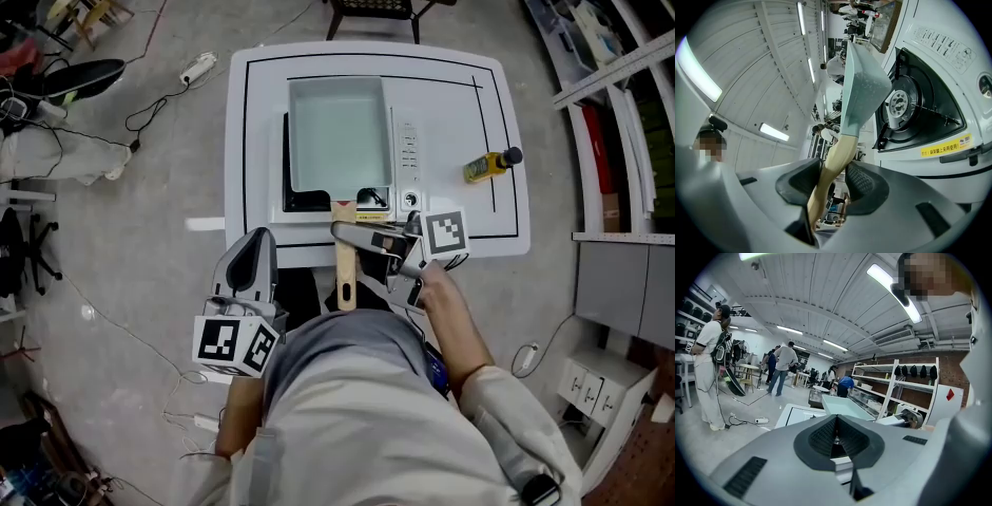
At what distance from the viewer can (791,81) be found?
212.2 centimetres

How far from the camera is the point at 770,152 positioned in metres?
1.892

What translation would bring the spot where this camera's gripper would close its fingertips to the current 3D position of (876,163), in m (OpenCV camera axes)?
(0.219, 0.140, 0.212)

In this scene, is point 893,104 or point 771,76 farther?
point 771,76

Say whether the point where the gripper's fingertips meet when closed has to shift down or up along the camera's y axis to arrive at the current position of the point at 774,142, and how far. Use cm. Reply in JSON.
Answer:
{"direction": "down", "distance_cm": 47.1}

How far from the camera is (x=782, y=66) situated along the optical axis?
155.4 centimetres

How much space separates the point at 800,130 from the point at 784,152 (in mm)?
1524

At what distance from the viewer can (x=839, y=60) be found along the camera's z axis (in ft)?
5.806

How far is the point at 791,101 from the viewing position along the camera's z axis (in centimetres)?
272.0

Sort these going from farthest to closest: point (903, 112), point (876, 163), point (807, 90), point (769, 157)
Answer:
point (807, 90)
point (769, 157)
point (876, 163)
point (903, 112)

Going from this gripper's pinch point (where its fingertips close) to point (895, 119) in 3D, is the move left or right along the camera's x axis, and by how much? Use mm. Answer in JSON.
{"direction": "right", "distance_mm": 167}

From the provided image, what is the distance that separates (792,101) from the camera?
9.133ft

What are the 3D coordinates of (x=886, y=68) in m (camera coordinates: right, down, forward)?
(0.301, -0.323, 0.309)

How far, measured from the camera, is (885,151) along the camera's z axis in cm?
17.5

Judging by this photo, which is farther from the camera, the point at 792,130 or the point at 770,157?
the point at 792,130

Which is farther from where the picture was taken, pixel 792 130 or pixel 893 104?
pixel 792 130

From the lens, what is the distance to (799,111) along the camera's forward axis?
355.7 cm

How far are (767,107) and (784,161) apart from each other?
2.290 metres

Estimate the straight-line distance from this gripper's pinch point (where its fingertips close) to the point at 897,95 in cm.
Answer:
22.2

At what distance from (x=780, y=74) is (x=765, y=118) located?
1.407m

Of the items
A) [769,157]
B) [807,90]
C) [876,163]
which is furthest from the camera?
[807,90]

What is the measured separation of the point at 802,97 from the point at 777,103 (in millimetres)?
1694

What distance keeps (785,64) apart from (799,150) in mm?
3788

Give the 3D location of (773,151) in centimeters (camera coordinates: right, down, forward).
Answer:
(-202.2, 92.5, 205.0)

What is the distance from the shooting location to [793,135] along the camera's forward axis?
3.328 metres

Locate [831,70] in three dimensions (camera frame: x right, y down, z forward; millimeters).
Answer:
(-58, -1661, 1988)

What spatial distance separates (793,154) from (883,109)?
4.175 metres
